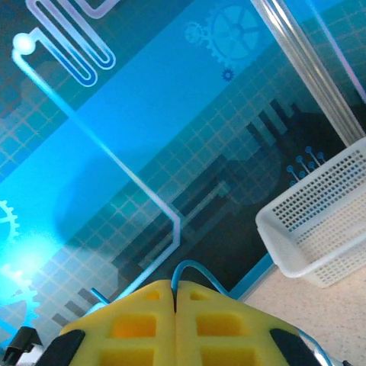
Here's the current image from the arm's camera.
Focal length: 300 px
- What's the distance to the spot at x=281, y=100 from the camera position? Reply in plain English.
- Roughly 0.762 meters from the viewpoint.
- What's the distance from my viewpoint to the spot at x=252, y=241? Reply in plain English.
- Close to 0.809 meters.
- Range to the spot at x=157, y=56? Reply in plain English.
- I'd say 0.659 meters.
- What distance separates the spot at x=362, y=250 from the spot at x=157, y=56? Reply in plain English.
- Close to 0.568 meters.
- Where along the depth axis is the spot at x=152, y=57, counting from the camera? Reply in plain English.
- Estimated at 0.656 meters.
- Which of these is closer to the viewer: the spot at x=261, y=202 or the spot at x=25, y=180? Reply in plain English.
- The spot at x=25, y=180 is nearer.
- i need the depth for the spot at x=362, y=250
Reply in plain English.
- I'd say 0.559 meters.
